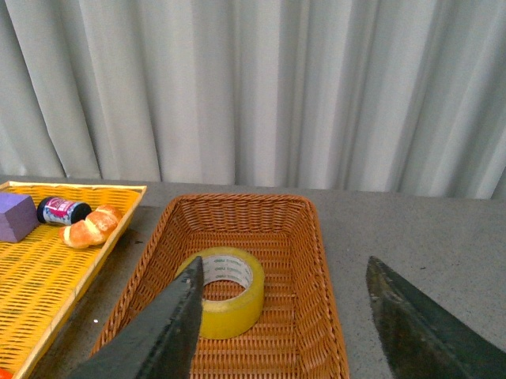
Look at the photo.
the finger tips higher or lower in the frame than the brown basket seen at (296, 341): Higher
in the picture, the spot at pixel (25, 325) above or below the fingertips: Below
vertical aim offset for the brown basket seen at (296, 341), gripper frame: Down by 26.4 cm
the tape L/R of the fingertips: Left
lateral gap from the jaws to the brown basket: Right by 4.1 cm
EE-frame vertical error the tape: Down by 22.3 cm
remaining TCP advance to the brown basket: 15.5 cm
